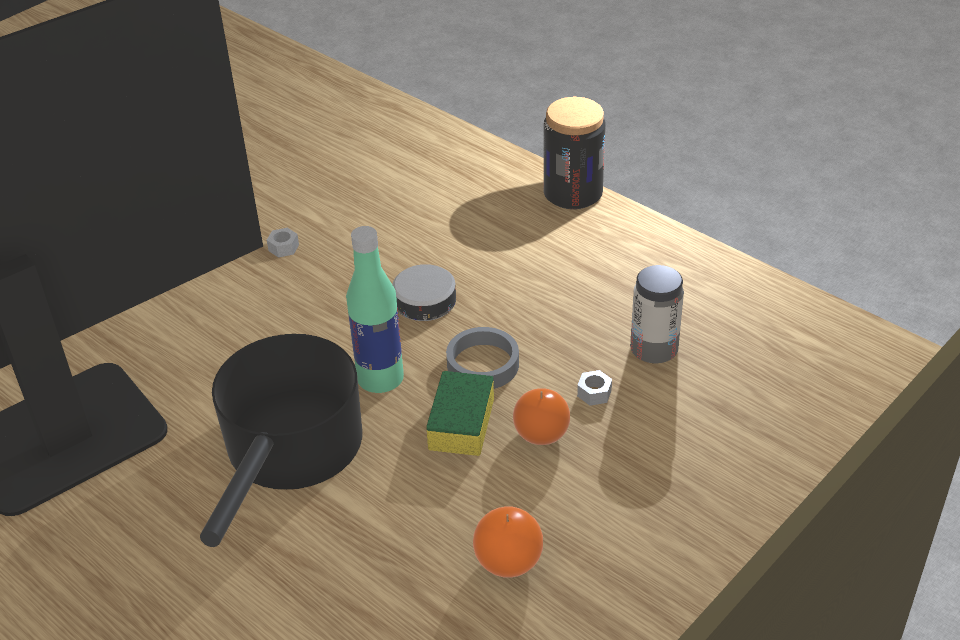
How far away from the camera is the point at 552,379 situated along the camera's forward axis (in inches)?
64.76

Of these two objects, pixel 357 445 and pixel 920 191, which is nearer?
pixel 357 445

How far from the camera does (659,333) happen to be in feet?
5.308

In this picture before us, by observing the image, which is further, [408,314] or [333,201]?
[333,201]

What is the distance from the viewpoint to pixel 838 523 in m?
1.412

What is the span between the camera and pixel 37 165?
4.498 ft

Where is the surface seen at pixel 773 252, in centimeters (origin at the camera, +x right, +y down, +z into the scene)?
(62.6, -14.4, 276.5)

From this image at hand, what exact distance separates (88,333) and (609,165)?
5.160 feet

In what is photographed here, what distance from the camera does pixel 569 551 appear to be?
144.2 cm

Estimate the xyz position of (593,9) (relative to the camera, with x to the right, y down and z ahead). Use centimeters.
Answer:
(31.3, -85.5, 357.4)

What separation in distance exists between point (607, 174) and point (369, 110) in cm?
99.2

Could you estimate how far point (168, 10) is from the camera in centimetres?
137.2

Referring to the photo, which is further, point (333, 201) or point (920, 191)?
point (920, 191)

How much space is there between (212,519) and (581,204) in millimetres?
797

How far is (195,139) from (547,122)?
21.98 inches

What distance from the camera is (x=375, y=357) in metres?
1.595

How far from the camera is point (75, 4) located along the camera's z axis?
2.427 meters
